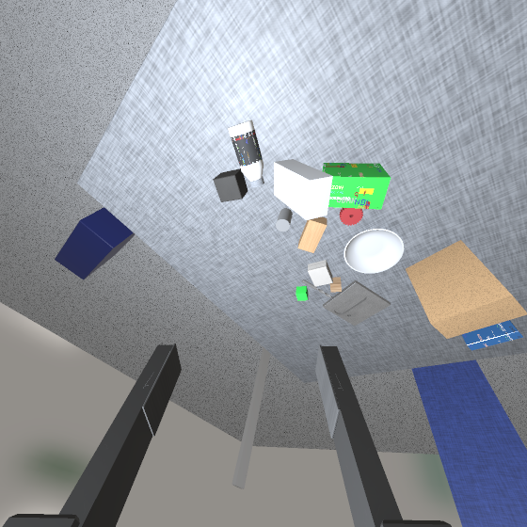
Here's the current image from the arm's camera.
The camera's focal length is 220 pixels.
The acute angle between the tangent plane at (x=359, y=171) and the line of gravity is 0°.
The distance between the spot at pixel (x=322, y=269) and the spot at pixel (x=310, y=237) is 99 mm.
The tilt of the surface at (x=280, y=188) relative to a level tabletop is 56°.
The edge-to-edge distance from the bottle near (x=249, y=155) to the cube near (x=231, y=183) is 7 mm.
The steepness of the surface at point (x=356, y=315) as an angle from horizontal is 0°.
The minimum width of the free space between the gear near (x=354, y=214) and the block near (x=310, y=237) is 27 mm.
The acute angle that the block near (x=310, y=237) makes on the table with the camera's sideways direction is 77°.
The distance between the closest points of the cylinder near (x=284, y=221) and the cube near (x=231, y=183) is 86 mm.
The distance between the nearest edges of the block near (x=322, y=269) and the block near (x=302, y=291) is 36 mm.
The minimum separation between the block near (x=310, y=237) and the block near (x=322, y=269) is 50 mm.
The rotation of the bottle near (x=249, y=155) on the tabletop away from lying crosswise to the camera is 74°.
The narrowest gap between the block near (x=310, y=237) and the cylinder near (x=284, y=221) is 36 mm.
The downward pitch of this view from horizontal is 50°.
